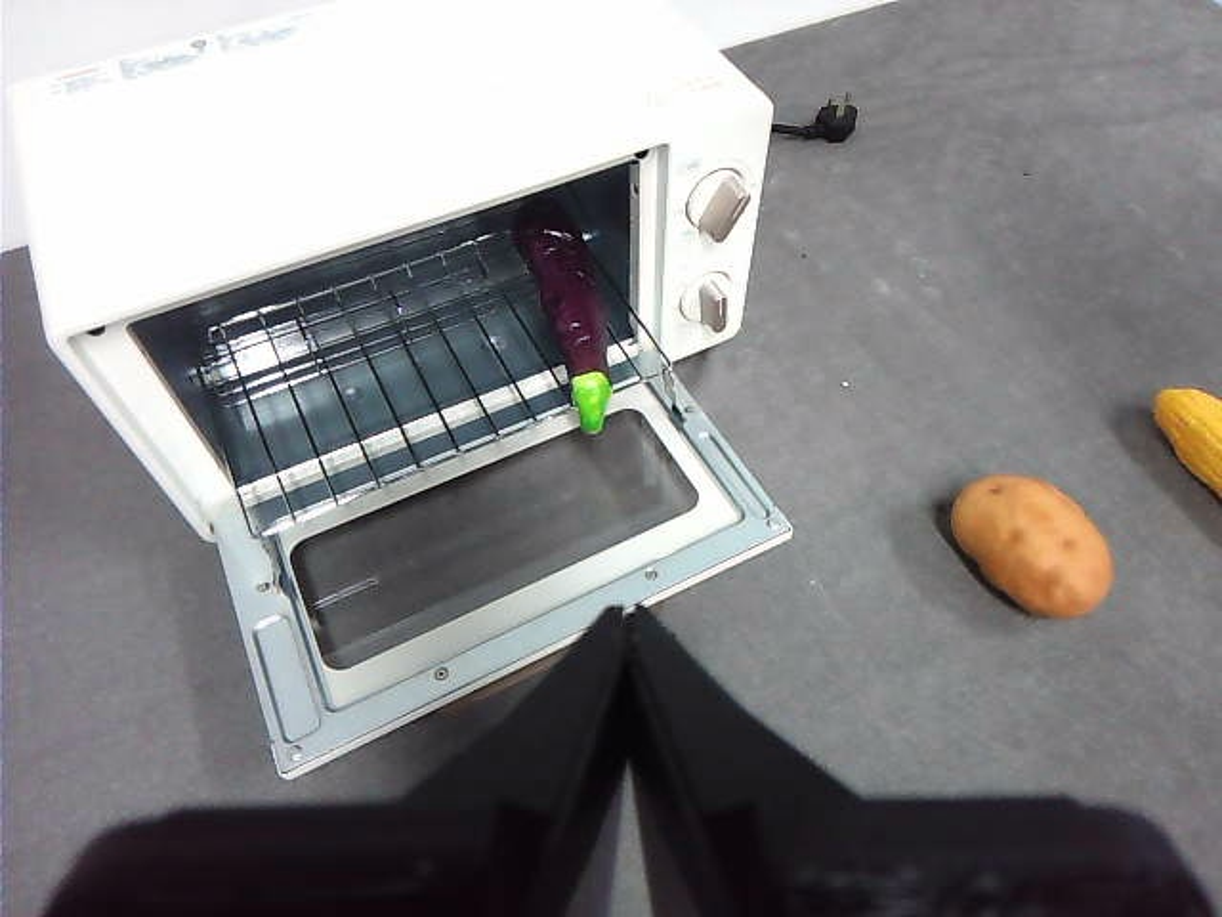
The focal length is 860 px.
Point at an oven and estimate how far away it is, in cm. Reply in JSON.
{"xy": [342, 136], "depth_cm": 43.7}
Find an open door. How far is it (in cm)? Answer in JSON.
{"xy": [497, 553], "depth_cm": 53.3}
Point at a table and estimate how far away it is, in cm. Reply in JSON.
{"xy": [915, 249], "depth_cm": 68.7}
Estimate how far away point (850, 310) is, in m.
0.650
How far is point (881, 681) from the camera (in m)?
0.483
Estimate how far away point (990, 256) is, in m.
0.682
